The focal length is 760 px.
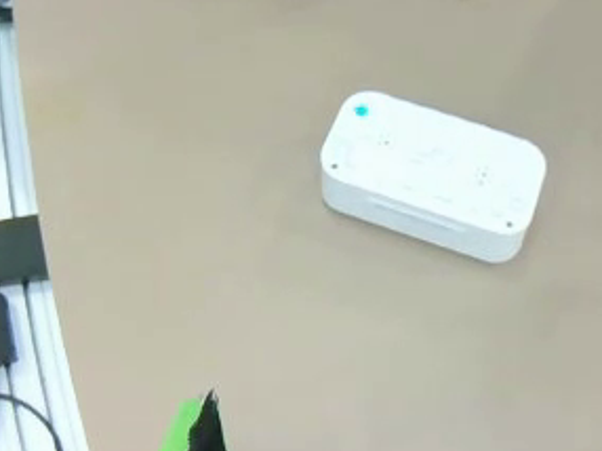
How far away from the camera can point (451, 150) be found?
46.0cm

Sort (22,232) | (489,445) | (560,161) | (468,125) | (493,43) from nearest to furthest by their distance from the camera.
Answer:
(489,445)
(468,125)
(560,161)
(493,43)
(22,232)

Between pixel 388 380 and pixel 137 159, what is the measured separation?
0.754 ft

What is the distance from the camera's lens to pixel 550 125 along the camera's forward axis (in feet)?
1.708

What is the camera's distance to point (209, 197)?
1.676ft

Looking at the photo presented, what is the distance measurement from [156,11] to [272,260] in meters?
0.236

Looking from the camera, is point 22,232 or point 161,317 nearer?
point 161,317

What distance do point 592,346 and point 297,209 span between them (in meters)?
0.209

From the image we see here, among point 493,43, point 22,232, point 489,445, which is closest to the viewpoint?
point 489,445

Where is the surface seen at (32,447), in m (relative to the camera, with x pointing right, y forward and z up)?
(-0.224, 0.588, -0.182)

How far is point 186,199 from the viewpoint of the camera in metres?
0.511

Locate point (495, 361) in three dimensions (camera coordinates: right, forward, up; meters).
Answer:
(0.117, 0.450, -0.084)

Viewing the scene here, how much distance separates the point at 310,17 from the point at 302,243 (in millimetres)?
189

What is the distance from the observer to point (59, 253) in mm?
499

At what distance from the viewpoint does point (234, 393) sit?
45.3 centimetres

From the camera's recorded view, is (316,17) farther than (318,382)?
Yes

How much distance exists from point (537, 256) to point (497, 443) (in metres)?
0.126

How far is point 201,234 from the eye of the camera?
499mm

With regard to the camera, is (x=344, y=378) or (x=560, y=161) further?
(x=560, y=161)

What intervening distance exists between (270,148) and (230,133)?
0.032m

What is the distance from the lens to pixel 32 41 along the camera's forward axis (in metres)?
0.584

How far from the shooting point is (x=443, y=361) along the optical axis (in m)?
0.452

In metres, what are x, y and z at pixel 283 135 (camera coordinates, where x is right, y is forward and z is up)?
(-0.013, 0.528, 0.062)
